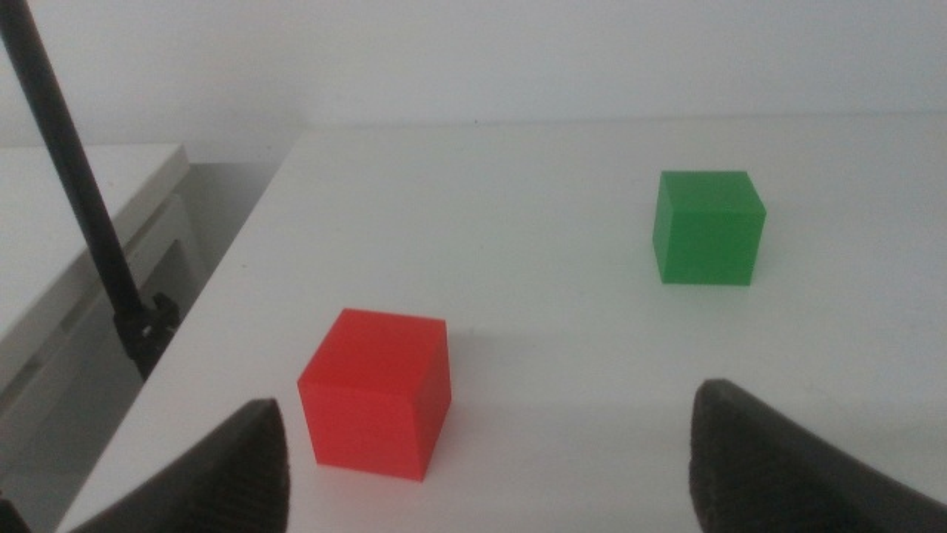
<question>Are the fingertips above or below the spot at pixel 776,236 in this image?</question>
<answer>In the image, the fingertips are below the spot at pixel 776,236.</answer>
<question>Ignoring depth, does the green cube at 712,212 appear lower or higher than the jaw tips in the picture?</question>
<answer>In the picture, the green cube at 712,212 appears higher than the jaw tips.</answer>
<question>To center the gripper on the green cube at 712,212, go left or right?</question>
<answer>I'm going with right.</answer>
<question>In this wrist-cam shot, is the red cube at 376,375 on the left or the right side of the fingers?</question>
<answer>Easy: left.</answer>
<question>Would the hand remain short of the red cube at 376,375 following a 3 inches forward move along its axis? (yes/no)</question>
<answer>Yes</answer>
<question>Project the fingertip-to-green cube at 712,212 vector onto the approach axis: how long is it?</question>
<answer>That'd be 10.2 inches.</answer>
